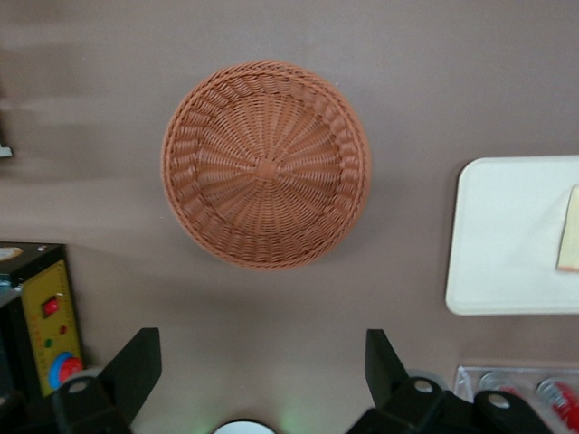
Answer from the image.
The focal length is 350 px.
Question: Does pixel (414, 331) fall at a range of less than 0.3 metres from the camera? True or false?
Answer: False

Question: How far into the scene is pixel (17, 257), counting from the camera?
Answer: Around 52.8 centimetres

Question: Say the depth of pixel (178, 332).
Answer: Around 63.6 centimetres

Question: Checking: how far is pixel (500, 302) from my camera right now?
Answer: Around 59.5 centimetres

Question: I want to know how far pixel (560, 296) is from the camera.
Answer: Around 58.8 centimetres

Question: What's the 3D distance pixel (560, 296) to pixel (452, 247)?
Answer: Around 21.0 centimetres

